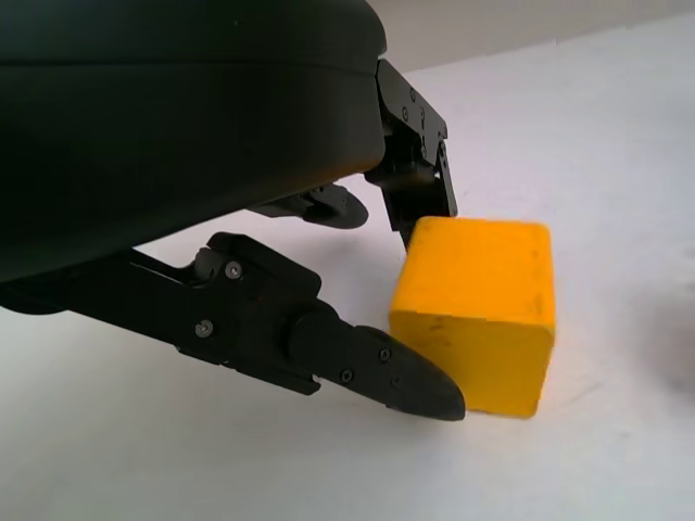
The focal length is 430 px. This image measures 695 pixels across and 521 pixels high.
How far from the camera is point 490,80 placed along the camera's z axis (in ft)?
1.28

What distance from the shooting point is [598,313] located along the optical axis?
16.2 cm

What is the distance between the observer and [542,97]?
336 mm

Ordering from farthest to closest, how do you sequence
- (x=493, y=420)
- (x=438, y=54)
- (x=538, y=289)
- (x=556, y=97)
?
(x=438, y=54) > (x=556, y=97) > (x=493, y=420) > (x=538, y=289)

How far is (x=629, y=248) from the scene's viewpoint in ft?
0.61

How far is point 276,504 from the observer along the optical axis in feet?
0.44

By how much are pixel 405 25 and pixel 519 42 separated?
0.12 m

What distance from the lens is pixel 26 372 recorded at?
21.7cm

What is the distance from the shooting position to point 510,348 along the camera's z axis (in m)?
0.11

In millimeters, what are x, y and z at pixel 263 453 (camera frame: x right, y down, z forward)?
(-30, 70, 151)

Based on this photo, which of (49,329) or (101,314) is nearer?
(101,314)

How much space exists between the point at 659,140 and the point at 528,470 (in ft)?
0.73

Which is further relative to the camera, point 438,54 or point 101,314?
point 438,54

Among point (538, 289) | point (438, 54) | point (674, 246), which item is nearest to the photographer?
point (538, 289)

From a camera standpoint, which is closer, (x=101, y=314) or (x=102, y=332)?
(x=101, y=314)

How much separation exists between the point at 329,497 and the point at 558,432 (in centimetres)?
7.4

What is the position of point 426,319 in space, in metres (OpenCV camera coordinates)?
(0.022, 0.017, 0.117)

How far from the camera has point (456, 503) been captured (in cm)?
12.3

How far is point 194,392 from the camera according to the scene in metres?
0.18

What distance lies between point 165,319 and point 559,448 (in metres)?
0.12

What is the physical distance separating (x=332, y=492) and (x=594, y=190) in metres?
0.20

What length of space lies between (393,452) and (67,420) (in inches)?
5.71

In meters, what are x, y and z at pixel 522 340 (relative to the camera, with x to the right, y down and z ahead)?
(0.046, 0.022, 0.111)
